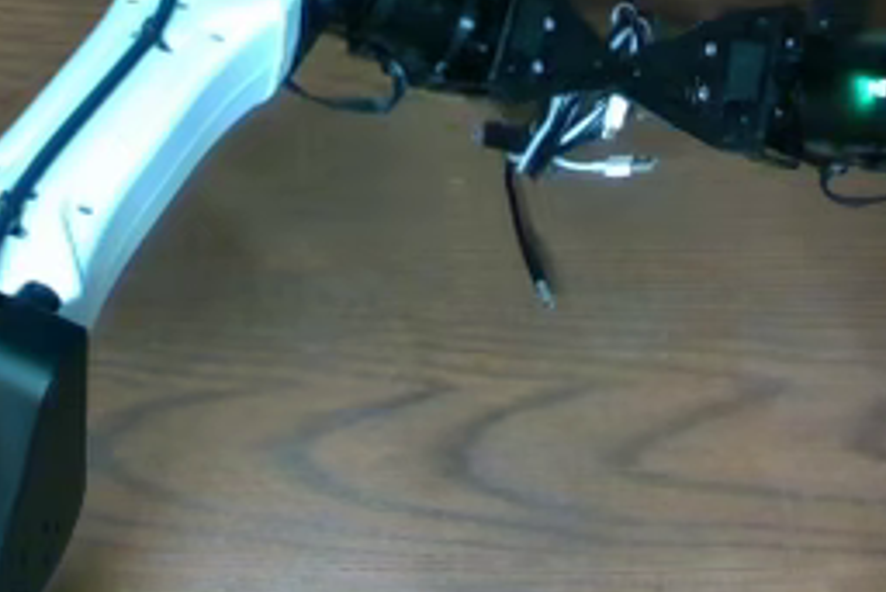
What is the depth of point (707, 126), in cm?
73.3
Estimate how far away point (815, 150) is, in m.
0.72
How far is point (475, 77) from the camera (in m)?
0.71
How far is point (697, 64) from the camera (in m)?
0.79
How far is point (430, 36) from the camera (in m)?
0.71
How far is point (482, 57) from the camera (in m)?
0.71
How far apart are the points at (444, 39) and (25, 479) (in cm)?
32.1
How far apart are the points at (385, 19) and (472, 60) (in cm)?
4.6
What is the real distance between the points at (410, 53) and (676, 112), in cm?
13.6
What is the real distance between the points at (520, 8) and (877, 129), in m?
0.16
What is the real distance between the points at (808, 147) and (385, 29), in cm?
20.1
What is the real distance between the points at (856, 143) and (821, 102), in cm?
2.4
